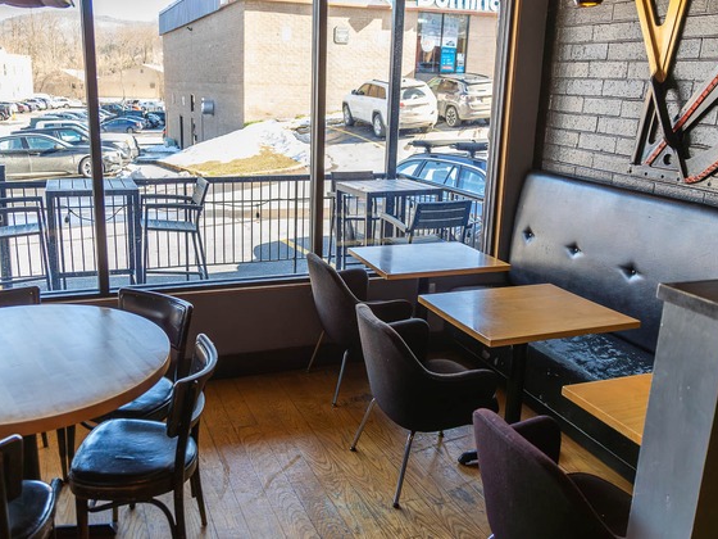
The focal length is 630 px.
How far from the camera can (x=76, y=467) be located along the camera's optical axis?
1937 mm

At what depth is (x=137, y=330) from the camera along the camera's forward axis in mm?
2304

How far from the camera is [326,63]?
368 centimetres

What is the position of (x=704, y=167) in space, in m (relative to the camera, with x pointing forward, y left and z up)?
(3.03, -1.59, 0.47)

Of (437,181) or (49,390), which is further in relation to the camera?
(437,181)

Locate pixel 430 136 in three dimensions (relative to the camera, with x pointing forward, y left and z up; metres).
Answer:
(4.18, -0.46, 0.87)

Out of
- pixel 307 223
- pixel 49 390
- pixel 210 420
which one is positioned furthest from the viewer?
pixel 307 223

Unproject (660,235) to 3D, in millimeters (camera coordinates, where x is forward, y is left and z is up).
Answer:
(3111, -1436, 162)

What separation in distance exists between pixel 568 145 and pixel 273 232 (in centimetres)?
203

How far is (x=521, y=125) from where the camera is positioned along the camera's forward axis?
405 cm

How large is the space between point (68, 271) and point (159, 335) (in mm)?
1675

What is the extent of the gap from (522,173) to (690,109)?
1.17 meters

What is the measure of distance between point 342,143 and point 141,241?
139 cm

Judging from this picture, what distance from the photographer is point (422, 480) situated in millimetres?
2817

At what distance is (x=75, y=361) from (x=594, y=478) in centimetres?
171

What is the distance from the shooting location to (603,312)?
111 inches

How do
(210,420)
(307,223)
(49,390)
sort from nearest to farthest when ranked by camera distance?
(49,390) < (210,420) < (307,223)

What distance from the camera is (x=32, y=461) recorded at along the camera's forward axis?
2174 mm

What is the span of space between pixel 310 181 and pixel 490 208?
3.96 feet

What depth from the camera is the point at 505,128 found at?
13.3ft

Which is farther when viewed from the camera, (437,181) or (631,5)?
(437,181)

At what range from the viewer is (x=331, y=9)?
12.0 ft
